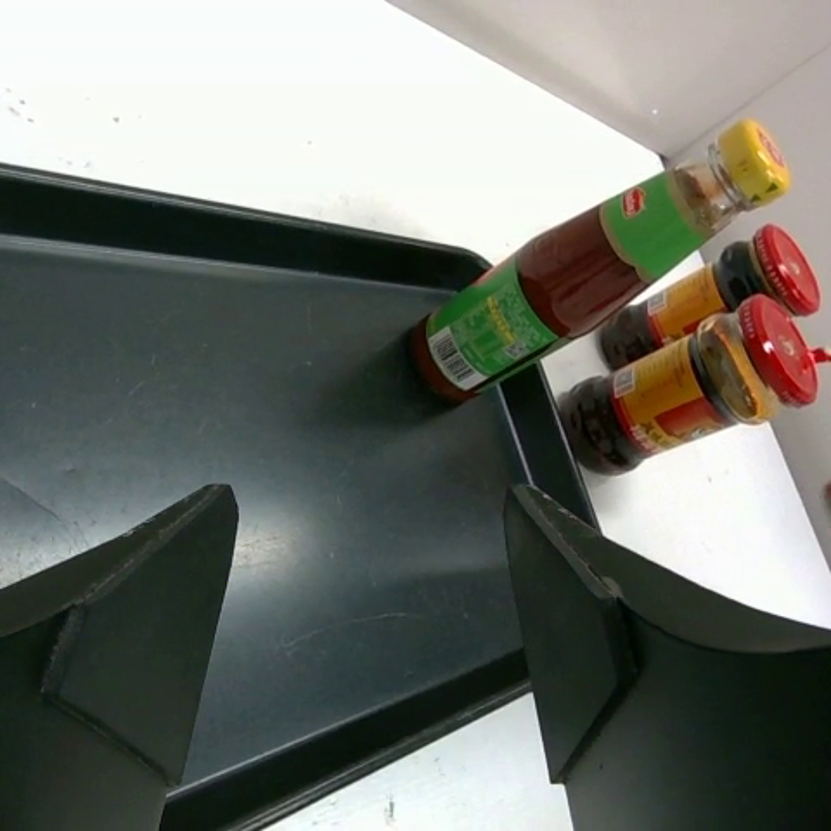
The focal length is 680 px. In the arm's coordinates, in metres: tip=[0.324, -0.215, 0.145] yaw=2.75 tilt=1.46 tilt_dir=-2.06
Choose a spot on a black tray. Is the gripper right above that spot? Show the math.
Black tray: pixel (80, 354)
Spot straight below the gripper: (149, 621)
Gap right in the image ≈ -0.045 m
Gap up in the image ≈ 0.093 m
Image right, in the arm's axes = (cos(yaw), sin(yaw)) = (cos(2.75), sin(2.75)) = (-0.924, 0.382)
Image up, in the arm's axes = (-sin(yaw), cos(yaw)) = (-0.382, -0.924)
Move = gap right × image right + gap up × image up = -0.045 × (-0.924, 0.382) + 0.093 × (-0.382, -0.924) = (0.006, -0.103) m
New position = tip + move = (0.324, -0.215) + (0.006, -0.103) = (0.330, -0.318) m
Distance to move = √(0.006² + (-0.103)²) = 0.103 m
Lined up (within 0.02 m)? 0.103 ≥ 0.02, so no
